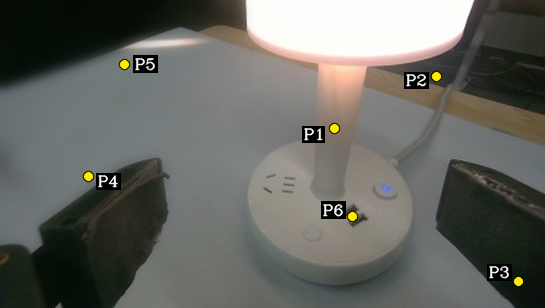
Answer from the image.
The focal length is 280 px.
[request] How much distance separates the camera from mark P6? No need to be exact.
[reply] 18 cm
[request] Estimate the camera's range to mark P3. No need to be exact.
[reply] 6 cm
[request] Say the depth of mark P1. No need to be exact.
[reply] 15 cm
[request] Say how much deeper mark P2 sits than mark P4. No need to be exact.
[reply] 138 cm
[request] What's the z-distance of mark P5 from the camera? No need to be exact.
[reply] 44 cm
